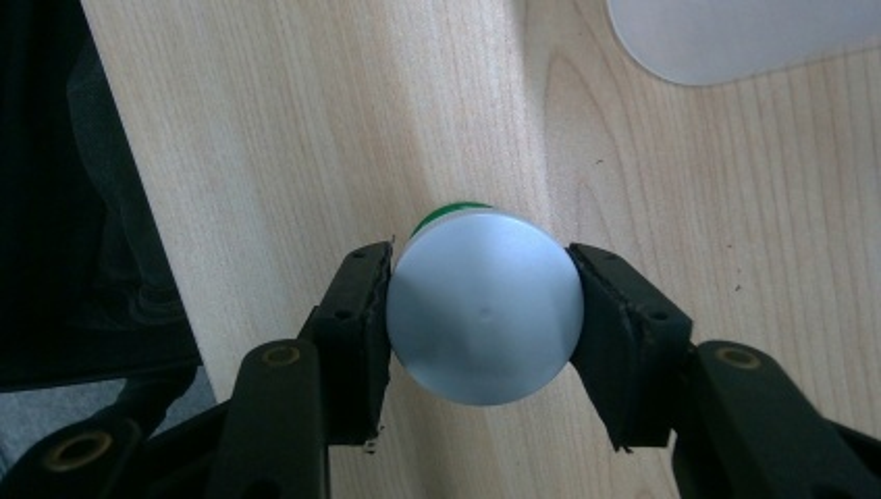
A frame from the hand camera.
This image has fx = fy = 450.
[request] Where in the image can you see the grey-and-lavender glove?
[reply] I can't find the grey-and-lavender glove in this picture.
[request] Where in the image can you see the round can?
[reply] (483, 308)
